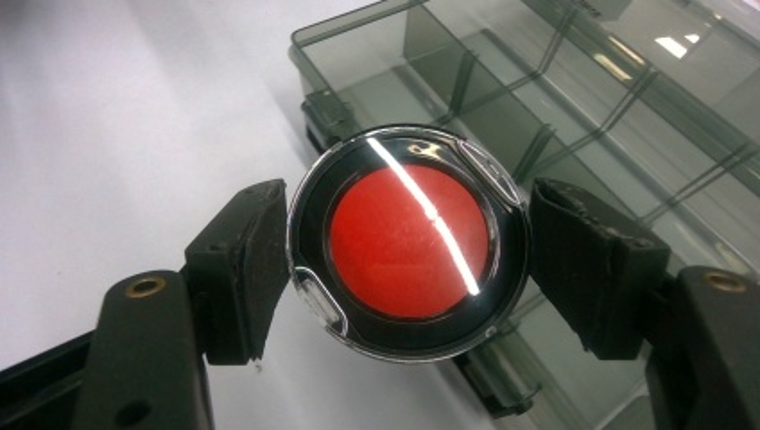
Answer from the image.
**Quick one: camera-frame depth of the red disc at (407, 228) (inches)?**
approx. 3.5 in

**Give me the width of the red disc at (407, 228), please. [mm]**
approx. 35 mm

